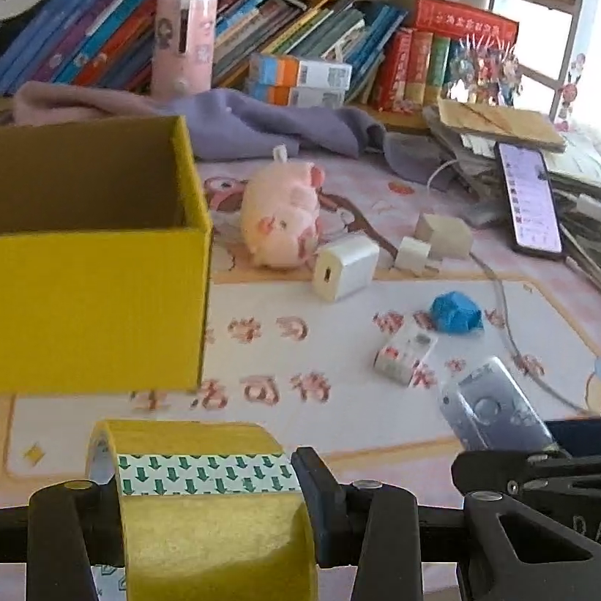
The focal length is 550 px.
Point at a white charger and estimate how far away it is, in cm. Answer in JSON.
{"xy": [342, 266], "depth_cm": 41.8}
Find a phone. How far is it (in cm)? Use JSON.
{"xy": [530, 200], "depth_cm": 57.6}
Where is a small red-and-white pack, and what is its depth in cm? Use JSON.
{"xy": [404, 352], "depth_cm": 37.8}
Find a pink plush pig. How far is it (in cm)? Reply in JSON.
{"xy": [285, 218], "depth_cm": 44.7}
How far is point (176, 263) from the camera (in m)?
0.28
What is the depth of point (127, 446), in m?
0.11
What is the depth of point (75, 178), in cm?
45.3
